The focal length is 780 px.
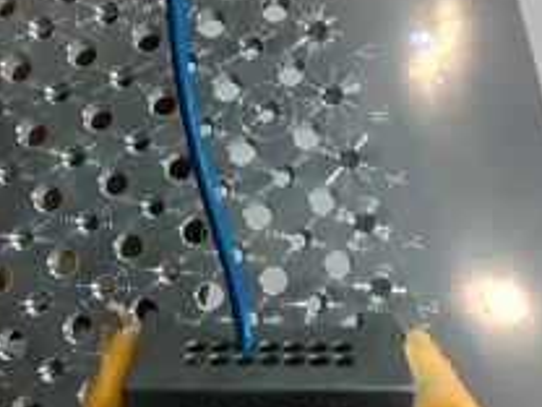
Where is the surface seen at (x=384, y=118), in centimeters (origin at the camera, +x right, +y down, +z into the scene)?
(3.4, -2.5, 23.9)

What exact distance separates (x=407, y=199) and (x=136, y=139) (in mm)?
84

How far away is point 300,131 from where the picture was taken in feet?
0.782

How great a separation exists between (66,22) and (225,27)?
0.048 m

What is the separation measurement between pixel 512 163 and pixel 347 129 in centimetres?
5.0

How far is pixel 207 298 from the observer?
0.232 meters

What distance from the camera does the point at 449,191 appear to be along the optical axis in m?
0.238

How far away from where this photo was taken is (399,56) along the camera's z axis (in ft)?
0.793

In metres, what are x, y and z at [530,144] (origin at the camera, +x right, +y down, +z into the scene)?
(0.078, -0.017, 0.240)

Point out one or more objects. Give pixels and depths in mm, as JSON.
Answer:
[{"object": "rigid black connector", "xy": [274, 374], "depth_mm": 107}]

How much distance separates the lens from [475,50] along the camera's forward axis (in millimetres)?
243

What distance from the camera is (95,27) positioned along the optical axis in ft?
0.786

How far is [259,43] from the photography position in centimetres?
24.1

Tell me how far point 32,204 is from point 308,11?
0.101 m

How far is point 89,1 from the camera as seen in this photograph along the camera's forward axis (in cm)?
24.0
